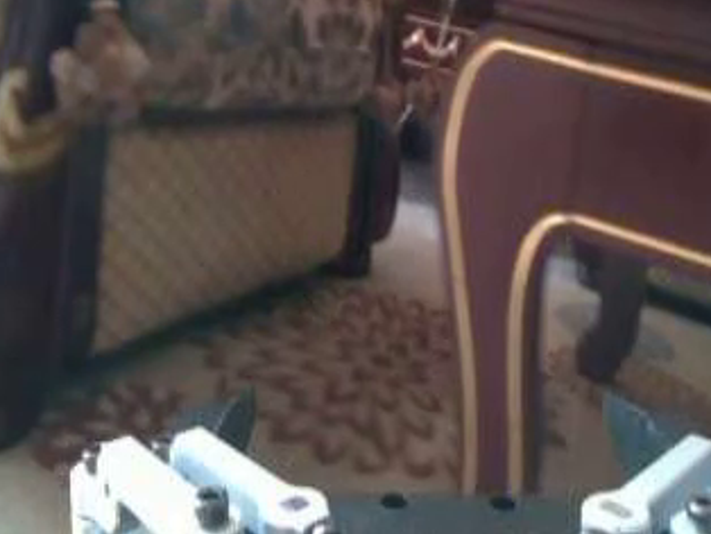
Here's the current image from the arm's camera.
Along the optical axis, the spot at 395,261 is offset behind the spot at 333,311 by 1 ft.
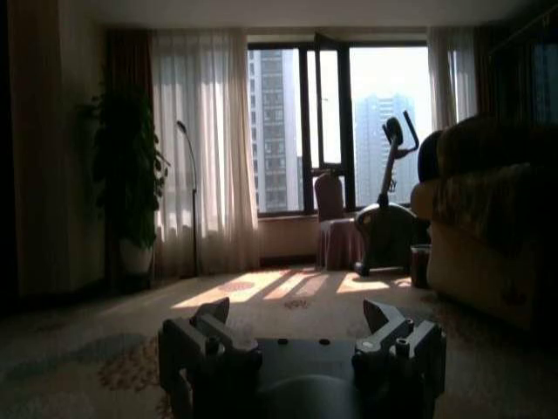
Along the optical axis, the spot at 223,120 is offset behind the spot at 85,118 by 3 ft.
